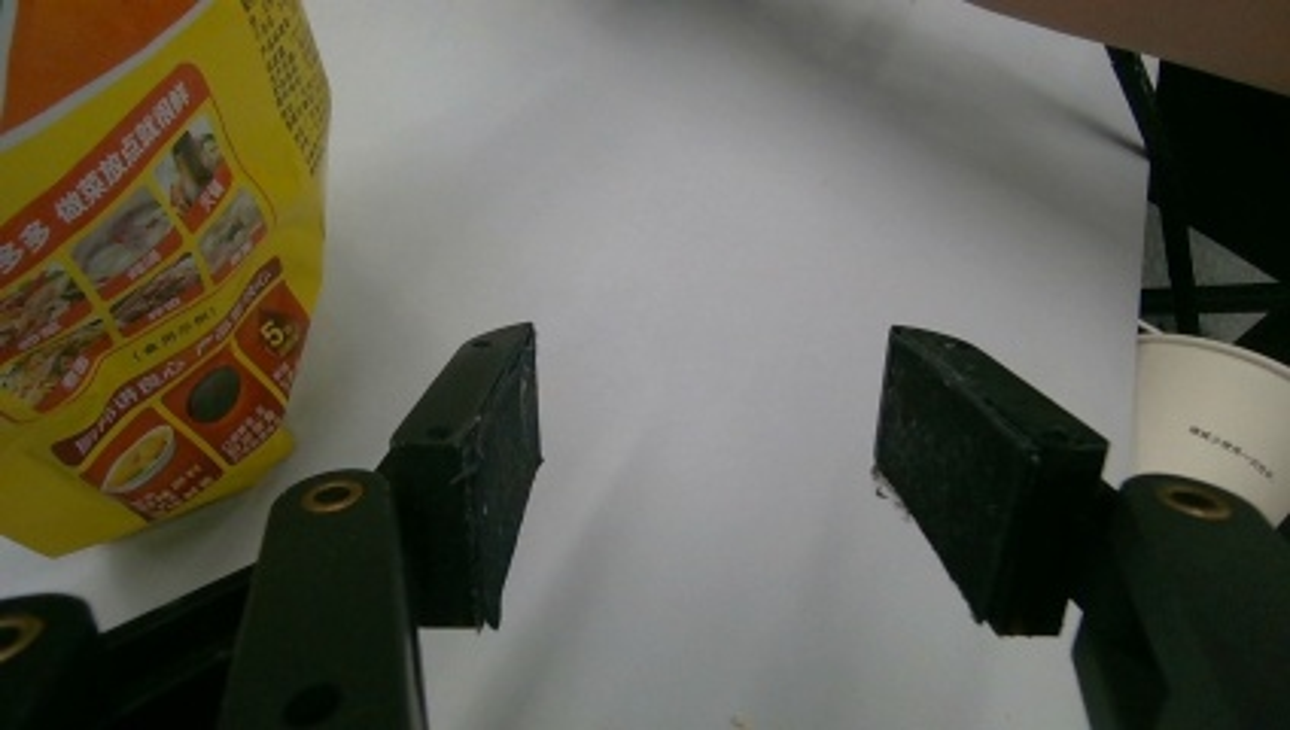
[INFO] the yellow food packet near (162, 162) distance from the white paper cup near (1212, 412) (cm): 31.7
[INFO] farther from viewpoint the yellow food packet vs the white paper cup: white paper cup
